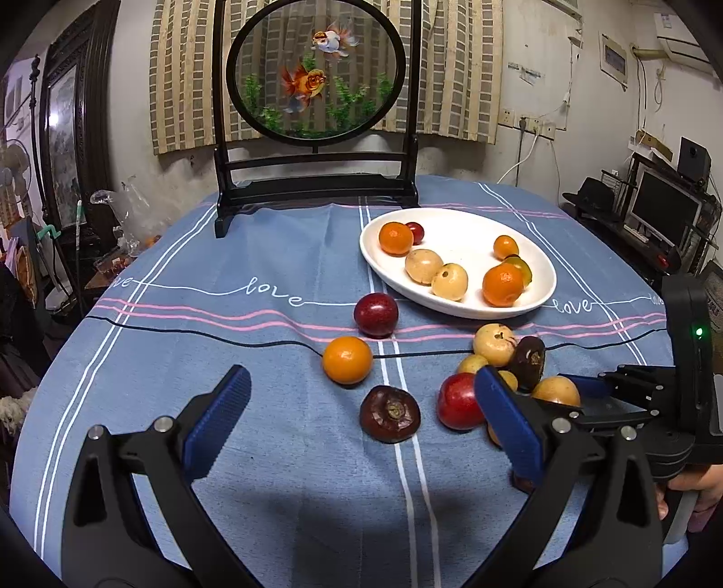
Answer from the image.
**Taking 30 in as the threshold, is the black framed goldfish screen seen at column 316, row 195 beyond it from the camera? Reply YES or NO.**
NO.

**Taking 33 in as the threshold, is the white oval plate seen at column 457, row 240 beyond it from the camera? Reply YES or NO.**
NO.

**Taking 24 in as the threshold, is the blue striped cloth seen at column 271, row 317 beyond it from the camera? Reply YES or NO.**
NO.

